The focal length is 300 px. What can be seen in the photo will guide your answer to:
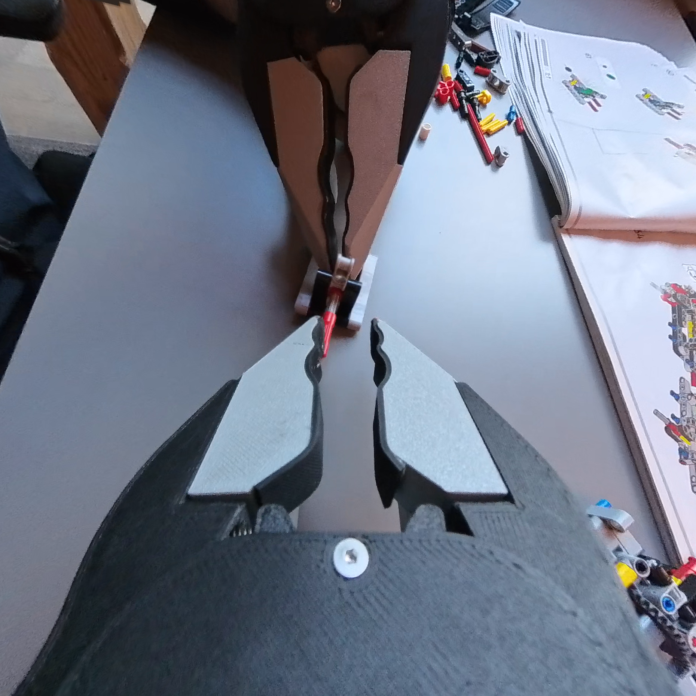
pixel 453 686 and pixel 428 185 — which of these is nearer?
pixel 453 686

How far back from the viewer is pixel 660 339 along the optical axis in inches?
8.11

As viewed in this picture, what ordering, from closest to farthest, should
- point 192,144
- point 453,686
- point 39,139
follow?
1. point 453,686
2. point 192,144
3. point 39,139

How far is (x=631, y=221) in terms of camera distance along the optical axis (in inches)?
8.81

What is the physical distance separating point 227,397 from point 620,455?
22.5 cm

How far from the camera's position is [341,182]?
0.22 meters

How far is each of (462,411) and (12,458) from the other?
19.8 centimetres

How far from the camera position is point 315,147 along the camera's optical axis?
0.14 metres

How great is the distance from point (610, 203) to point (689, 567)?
231 millimetres

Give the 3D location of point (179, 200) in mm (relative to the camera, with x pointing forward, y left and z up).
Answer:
(198, 110, 97)

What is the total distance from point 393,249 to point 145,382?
16.9 cm

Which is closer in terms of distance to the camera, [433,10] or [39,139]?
[433,10]

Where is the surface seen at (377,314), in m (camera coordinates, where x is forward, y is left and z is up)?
(0.190, -0.019, 0.022)

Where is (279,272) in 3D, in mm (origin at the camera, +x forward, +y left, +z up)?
(190, 43, 48)

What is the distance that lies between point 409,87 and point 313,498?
193mm

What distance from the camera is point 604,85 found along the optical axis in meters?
0.30

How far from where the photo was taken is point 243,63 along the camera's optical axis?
0.14 metres

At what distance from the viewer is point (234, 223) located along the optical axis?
0.649ft

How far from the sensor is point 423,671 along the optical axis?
0.04m

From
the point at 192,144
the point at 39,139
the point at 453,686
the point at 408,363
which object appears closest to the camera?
the point at 453,686

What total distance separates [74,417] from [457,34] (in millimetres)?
436

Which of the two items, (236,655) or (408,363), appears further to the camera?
(408,363)

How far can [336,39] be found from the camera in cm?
13.6
